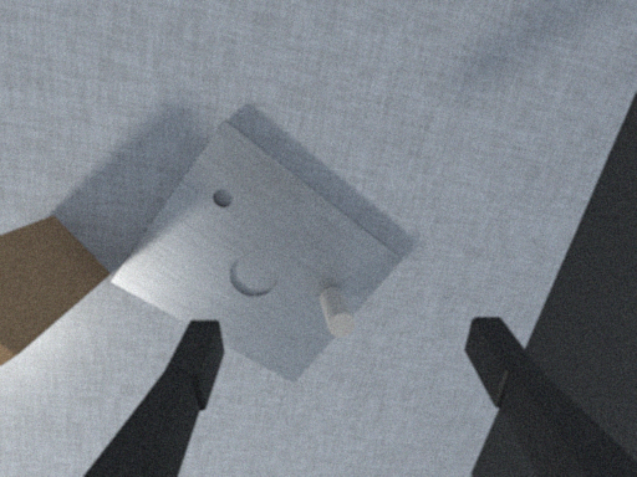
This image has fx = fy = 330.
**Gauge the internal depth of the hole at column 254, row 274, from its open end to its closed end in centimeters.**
0.4 cm.

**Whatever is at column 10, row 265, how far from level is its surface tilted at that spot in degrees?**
90 degrees.

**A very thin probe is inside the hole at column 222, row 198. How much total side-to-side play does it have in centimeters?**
1.2 cm.

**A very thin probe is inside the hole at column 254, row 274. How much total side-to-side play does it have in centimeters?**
3.3 cm.

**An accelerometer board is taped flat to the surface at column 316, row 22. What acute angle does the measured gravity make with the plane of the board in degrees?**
90 degrees.

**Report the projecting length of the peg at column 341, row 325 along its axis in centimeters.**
3.7 cm.

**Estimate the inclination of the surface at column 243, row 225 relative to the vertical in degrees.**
90 degrees.

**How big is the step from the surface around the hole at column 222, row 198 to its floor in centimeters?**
0.9 cm.

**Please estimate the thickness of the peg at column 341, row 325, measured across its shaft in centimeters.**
1.7 cm.

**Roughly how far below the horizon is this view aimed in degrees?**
71 degrees.

